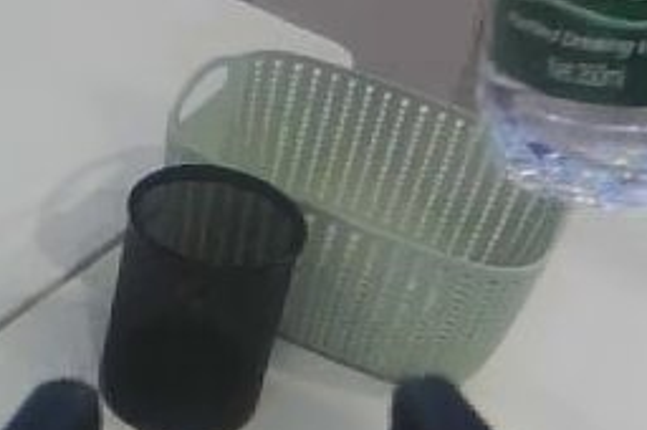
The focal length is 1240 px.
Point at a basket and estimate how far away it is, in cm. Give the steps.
Location: (377, 294)
Endpoints: (167, 136), (527, 290)
Apparent span = sqrt((527 - 167)^2 + (290 - 136)^2) = 392 px
True span ≈ 19.3 cm
Depth = focal length * true span / apparent span = 1240 * 19.3 / 392 = 61.1 cm
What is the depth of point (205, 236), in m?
0.593
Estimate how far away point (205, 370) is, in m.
0.559
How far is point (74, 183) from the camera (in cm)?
74.5
